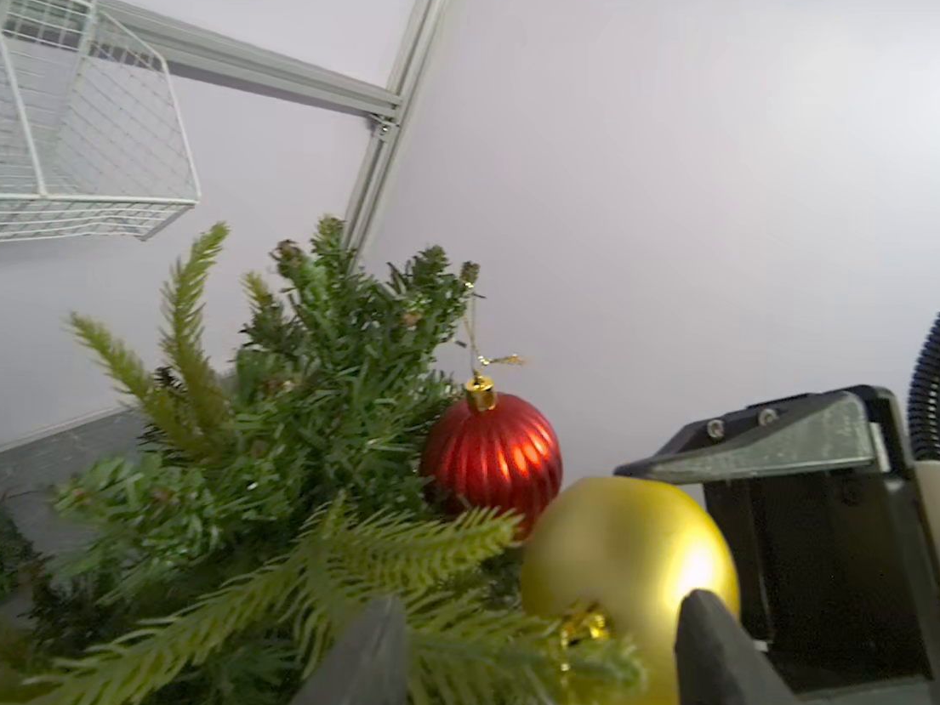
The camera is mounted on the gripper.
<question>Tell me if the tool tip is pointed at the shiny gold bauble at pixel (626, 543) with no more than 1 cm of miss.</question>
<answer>no</answer>
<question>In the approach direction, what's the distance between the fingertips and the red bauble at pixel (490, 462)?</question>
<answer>9.8 cm</answer>
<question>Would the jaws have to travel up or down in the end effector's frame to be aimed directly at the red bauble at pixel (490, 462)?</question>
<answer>down</answer>
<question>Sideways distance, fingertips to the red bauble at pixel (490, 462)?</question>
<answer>1.4 cm to the left</answer>
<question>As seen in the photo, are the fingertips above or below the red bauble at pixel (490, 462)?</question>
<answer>below</answer>
